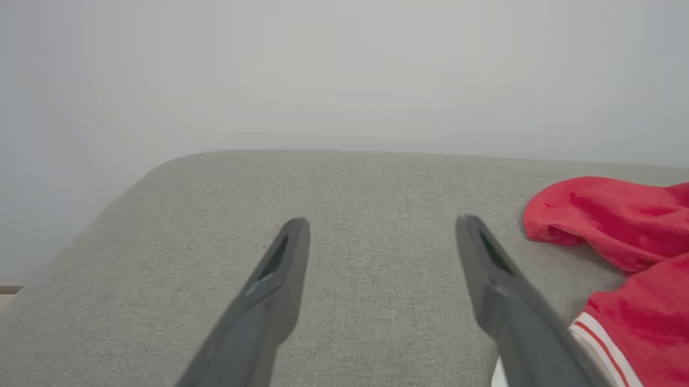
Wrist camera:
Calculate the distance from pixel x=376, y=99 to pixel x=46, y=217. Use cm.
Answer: 65.9 centimetres
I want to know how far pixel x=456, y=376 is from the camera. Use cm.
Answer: 22.5 centimetres
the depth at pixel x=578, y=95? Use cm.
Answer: 54.3 centimetres
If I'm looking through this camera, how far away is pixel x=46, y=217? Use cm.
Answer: 73.8 centimetres
